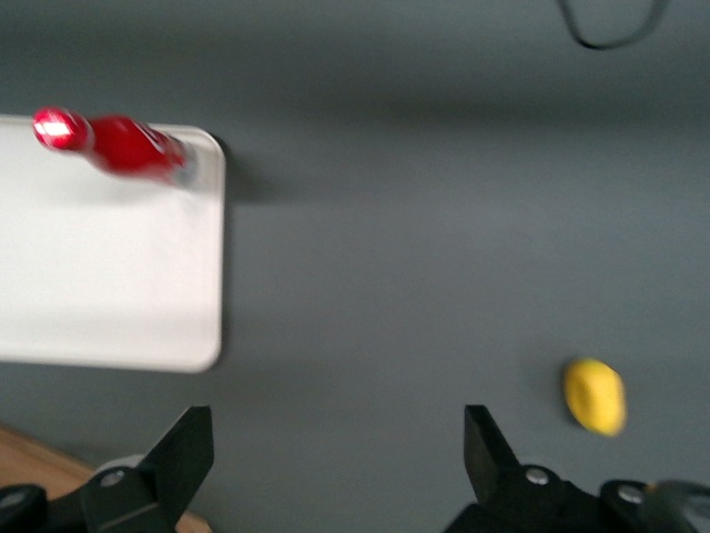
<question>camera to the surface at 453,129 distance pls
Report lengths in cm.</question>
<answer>48.0 cm</answer>
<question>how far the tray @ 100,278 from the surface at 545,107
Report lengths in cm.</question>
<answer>54.1 cm</answer>
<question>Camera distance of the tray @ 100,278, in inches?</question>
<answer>19.0 in</answer>
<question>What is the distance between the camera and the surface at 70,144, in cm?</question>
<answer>29.7 cm</answer>
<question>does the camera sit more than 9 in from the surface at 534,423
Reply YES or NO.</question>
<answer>YES</answer>
